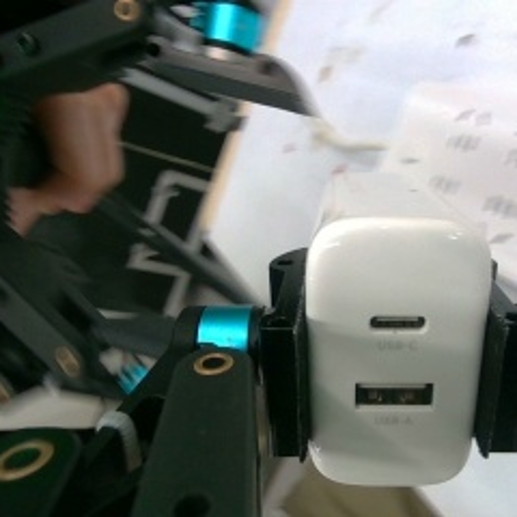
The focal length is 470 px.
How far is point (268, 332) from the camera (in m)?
0.078
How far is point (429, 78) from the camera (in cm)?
32.5
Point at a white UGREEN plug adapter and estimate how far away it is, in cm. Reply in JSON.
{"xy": [397, 283], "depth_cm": 7.8}
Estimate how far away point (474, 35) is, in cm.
30.0
